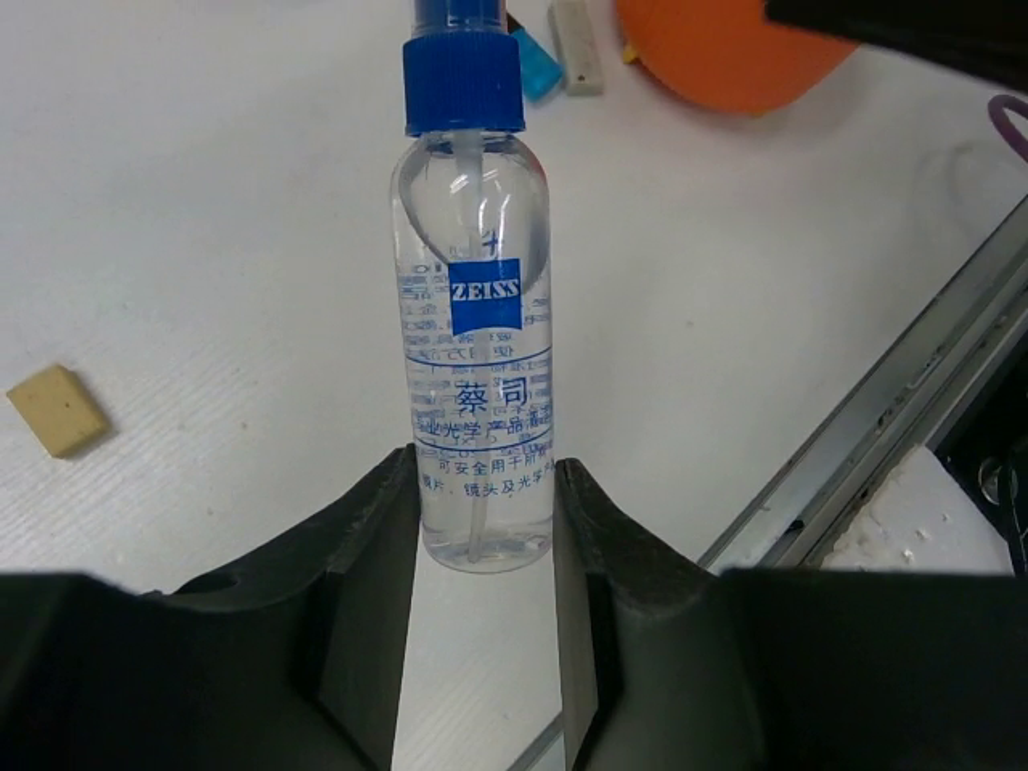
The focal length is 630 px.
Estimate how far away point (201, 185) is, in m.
0.293
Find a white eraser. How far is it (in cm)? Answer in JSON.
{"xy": [580, 40], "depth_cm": 34.8}
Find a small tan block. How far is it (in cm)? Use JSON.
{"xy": [52, 400], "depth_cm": 25.0}
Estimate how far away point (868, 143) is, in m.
0.405
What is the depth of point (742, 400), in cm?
34.5
